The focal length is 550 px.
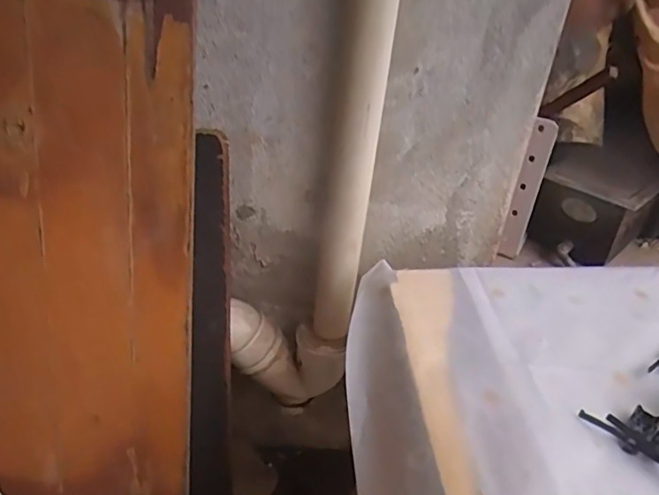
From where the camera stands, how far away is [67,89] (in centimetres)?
59.1

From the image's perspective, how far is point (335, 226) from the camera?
0.665 meters

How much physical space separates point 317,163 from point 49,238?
31.9cm

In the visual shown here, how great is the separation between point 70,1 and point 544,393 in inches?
22.28

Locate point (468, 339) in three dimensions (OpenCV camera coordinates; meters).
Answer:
(0.136, 0.090, 0.534)

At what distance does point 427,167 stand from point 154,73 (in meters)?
0.317

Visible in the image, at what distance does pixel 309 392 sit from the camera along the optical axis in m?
0.763

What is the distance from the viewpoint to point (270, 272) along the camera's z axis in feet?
2.415

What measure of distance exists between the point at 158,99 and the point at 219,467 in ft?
1.629

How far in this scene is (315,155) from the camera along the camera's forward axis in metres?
0.634

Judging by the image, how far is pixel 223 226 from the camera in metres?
0.629

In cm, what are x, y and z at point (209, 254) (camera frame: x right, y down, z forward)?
(-14.0, 0.8, 64.1)

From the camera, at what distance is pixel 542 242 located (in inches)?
30.97

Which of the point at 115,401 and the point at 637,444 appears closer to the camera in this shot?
the point at 637,444

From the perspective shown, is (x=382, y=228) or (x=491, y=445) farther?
(x=382, y=228)

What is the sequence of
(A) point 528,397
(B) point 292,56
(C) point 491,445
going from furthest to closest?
(B) point 292,56 → (A) point 528,397 → (C) point 491,445

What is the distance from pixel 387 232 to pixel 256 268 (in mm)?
181

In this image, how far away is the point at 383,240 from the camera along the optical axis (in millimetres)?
708

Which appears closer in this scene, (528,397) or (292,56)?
(528,397)

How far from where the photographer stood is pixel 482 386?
0.480 meters

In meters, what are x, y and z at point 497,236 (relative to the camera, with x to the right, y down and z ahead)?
(0.218, -0.014, 0.708)

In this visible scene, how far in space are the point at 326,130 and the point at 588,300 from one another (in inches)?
13.70

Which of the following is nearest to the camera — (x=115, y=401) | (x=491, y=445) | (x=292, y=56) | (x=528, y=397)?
(x=491, y=445)
